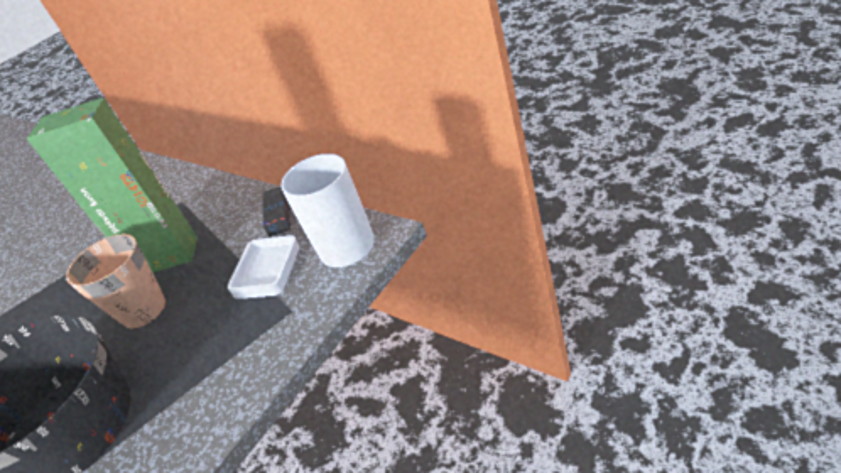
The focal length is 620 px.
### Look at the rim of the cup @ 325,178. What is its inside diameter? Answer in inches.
3 in

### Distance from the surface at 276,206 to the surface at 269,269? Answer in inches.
4 in

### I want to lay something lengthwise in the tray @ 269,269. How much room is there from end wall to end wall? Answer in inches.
3 in

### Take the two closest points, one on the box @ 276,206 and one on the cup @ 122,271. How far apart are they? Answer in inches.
6 in

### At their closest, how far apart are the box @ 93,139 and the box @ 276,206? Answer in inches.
4 in

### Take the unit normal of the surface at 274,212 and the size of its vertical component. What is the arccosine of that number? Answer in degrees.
3 degrees

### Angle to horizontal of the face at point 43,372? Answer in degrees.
80 degrees

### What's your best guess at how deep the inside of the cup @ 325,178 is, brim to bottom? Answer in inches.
4 in

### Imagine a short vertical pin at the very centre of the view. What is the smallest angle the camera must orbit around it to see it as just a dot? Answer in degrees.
50 degrees

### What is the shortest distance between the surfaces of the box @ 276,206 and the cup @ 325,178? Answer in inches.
3 in

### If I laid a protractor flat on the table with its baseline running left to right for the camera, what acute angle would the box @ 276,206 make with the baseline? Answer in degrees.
78 degrees

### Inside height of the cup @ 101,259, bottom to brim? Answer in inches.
4 in

